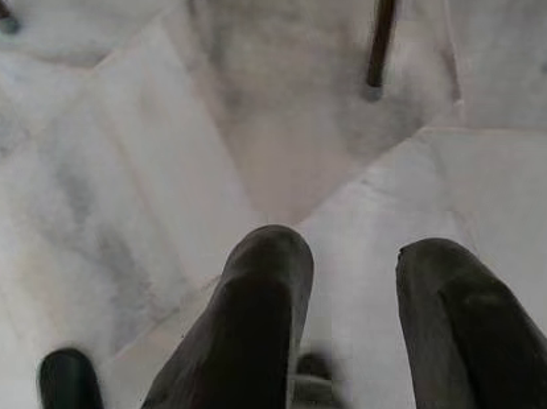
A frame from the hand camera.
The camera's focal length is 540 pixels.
the spot at (231,54) camera range	0.69 metres.
the spot at (505,188) camera range	0.65 metres.
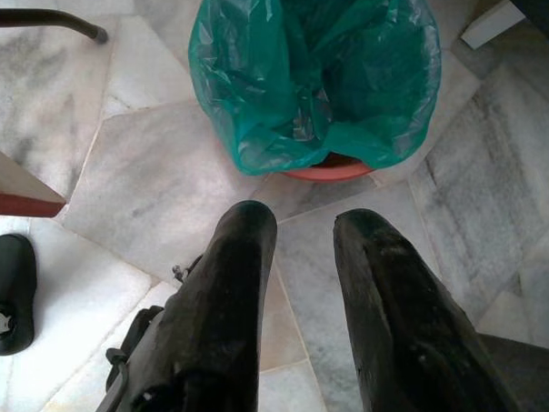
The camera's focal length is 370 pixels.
the spot at (216,177) camera range	0.64 metres.
the spot at (475,292) camera range	0.70 metres.
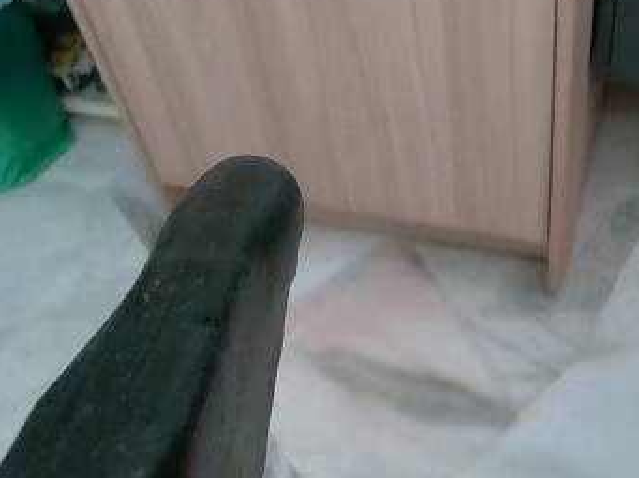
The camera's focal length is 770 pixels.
the spot at (501,349) camera range	0.88 metres.
the spot at (282,34) camera range	0.79 metres.
